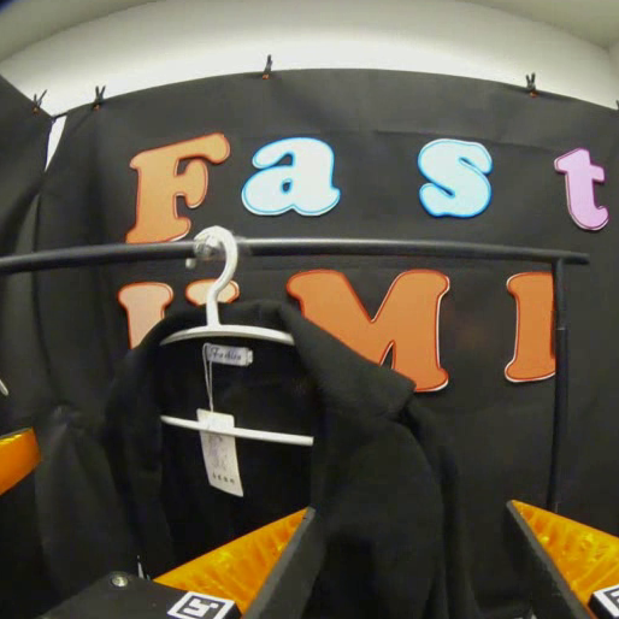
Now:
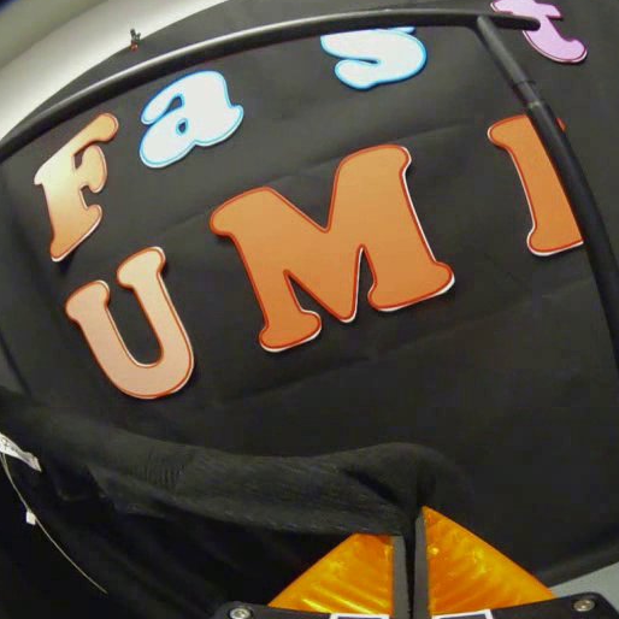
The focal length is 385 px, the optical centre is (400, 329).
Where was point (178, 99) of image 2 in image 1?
[290, 157]
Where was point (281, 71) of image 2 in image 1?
[379, 171]
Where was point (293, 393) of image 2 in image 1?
hidden
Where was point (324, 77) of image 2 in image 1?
[410, 192]
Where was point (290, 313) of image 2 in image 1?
hidden
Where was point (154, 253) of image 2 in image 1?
[231, 286]
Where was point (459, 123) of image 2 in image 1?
[491, 265]
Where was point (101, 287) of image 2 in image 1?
[165, 290]
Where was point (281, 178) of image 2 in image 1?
[351, 269]
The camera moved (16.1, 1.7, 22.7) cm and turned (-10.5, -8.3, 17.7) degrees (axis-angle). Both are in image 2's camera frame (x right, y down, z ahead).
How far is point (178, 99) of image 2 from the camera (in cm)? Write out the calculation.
Match in image 1: (290, 157)
Lens distortion: too large to triangulate
Estimated depth ~ 57.6 cm
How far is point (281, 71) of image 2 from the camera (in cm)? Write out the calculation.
Match in image 1: (379, 171)
Lens distortion: too large to triangulate
Estimated depth ~ 58.0 cm
